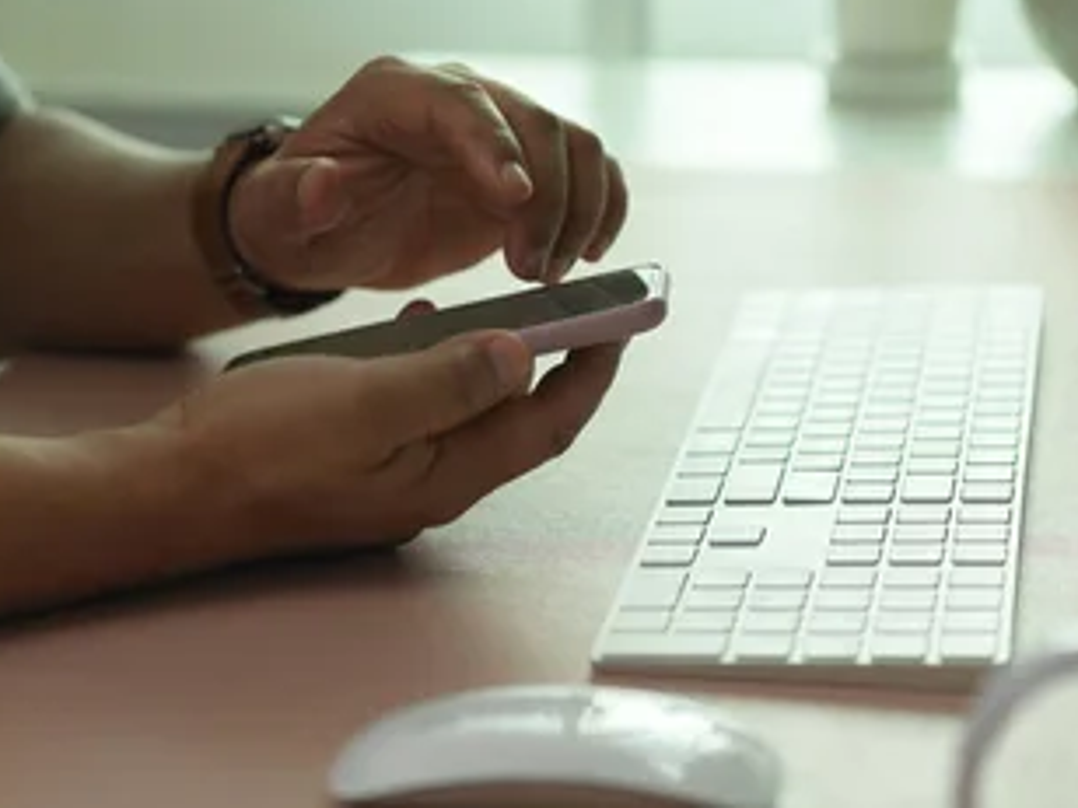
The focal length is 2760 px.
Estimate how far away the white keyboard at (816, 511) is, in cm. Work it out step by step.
Endpoints: (599, 628), (1014, 626)
Real span ~ 14.1 cm
Span in pixels = sqrt((1014 - 599)**2 + (628 - 626)**2) = 415 px
Depth = focal length * real span / span in pixels = 2760 * 14.1 / 415 = 93.8 cm
